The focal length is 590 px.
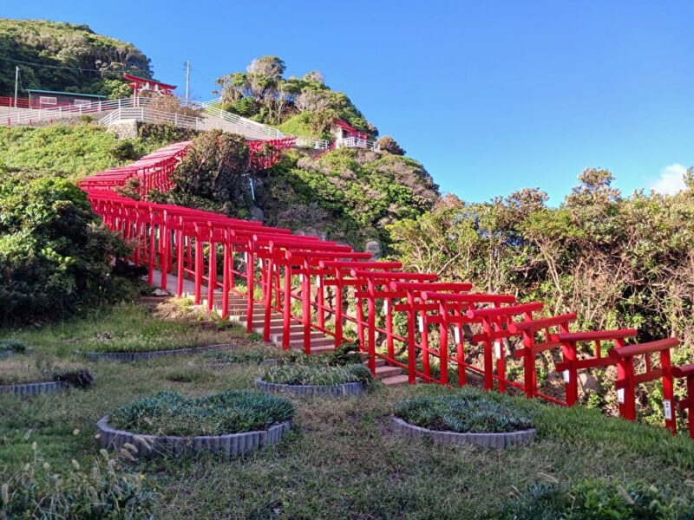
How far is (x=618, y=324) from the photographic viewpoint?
9.70m

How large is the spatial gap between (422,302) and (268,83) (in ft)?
140

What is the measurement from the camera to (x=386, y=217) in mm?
28312

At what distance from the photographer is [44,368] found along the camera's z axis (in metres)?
6.69

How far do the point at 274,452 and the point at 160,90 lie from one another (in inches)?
1718

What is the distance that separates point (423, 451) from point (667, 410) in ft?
10.0

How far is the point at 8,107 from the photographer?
3681cm

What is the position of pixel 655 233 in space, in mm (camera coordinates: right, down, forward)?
(5067, -435, 9625)

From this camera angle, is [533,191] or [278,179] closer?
[533,191]

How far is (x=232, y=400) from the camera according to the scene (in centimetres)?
520

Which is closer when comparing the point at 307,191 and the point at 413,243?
the point at 413,243

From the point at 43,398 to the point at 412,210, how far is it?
24.5 m

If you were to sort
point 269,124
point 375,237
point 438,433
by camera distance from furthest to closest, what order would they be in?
point 269,124
point 375,237
point 438,433

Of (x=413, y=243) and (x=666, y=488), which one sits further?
(x=413, y=243)

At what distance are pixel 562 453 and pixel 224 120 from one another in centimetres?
3715

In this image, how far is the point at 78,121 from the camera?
112ft

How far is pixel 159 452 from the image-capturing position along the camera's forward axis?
4.18m

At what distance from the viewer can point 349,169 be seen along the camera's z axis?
3173cm

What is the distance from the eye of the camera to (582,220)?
33.4ft

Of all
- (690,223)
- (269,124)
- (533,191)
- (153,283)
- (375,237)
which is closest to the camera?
(690,223)

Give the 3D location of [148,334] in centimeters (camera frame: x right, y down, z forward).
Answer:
(-342, 130, 1012)

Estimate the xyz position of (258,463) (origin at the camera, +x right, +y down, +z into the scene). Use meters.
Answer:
(-0.61, 1.42, 4.09)

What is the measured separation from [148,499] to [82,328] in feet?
26.8
